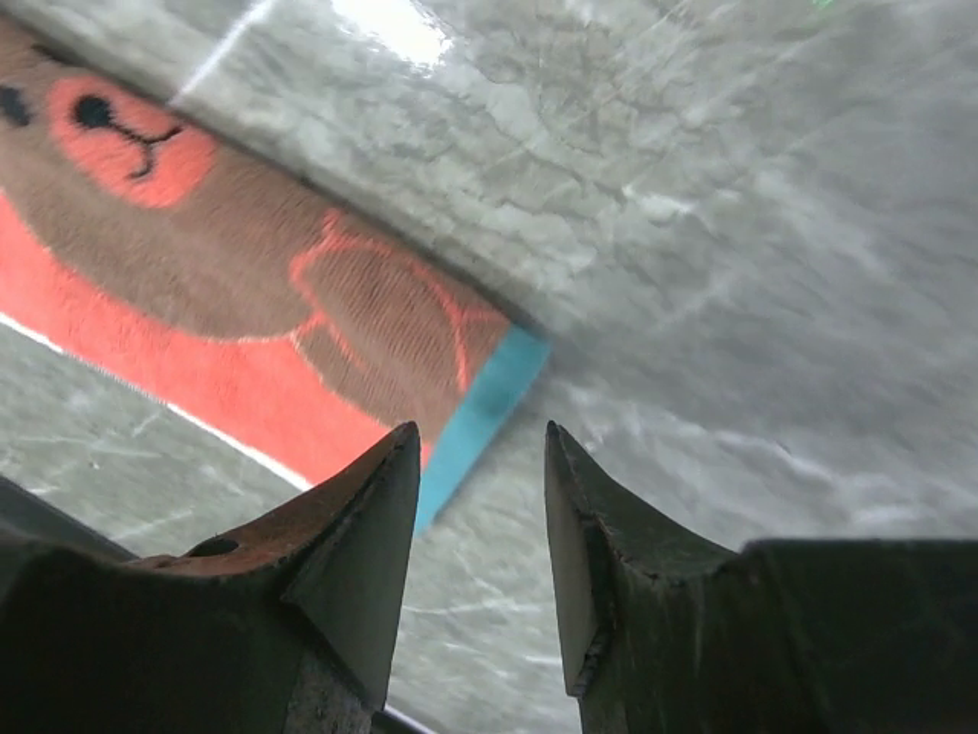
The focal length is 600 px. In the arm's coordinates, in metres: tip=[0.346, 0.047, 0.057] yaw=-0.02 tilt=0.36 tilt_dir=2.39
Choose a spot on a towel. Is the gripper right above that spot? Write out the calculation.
Towel: at (164, 256)
Spot straight below the gripper: (507, 377)
Offset right in the image ≈ -0.117 m
Offset up in the image ≈ 0.019 m
Image right, in the arm's axes = (cos(yaw), sin(yaw)) = (cos(-0.02), sin(-0.02)) = (1.000, -0.020)
Image up, in the arm's axes = (-sin(yaw), cos(yaw)) = (0.020, 1.000)
Move = offset right * image right + offset up * image up = -0.117 * (1.000, -0.020) + 0.019 * (0.020, 1.000) = (-0.117, 0.021) m
New position = tip + move = (0.346, 0.047) + (-0.117, 0.021) = (0.229, 0.068) m
Distance to move = sqrt((-0.117)^2 + 0.021^2) = 0.119 m
Lined up (within 0.02 m)? 0.119 >= 0.02, so no
